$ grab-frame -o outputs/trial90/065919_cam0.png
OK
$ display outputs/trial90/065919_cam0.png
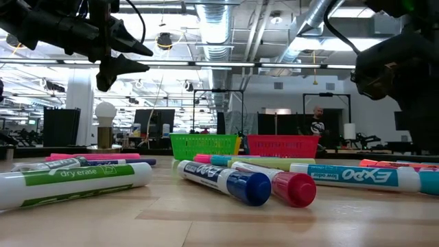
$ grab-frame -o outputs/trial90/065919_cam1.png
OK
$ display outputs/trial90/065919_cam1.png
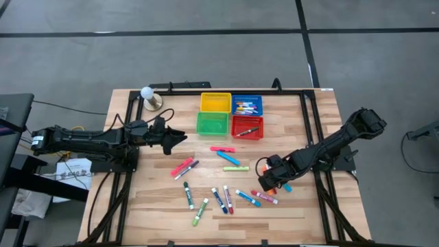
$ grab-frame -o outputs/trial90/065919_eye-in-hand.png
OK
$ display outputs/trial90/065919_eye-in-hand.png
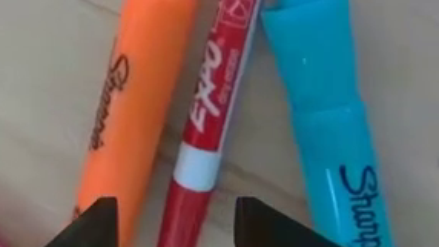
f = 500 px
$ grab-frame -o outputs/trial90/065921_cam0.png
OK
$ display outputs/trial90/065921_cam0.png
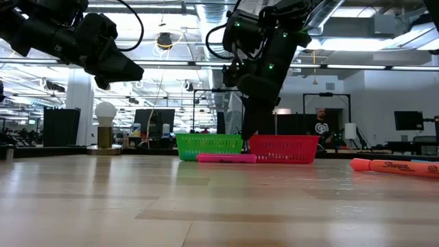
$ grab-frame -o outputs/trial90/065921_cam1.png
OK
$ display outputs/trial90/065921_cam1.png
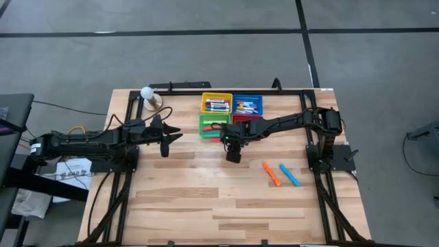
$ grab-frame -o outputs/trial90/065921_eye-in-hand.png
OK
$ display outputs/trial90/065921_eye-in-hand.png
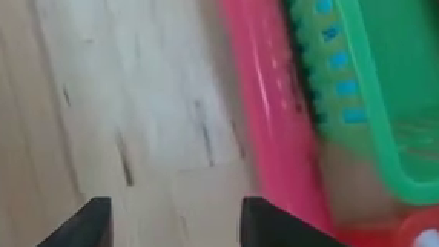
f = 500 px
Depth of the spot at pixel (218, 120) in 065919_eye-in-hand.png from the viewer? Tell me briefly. The spot at pixel (218, 120) in 065919_eye-in-hand.png sits 0.12 m from the camera.
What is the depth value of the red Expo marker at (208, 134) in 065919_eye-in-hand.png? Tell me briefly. Measured from the camera, the red Expo marker at (208, 134) in 065919_eye-in-hand.png is 0.12 m away.
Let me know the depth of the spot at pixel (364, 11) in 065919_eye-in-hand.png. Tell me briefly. Measured from the camera, the spot at pixel (364, 11) in 065919_eye-in-hand.png is 0.12 m away.
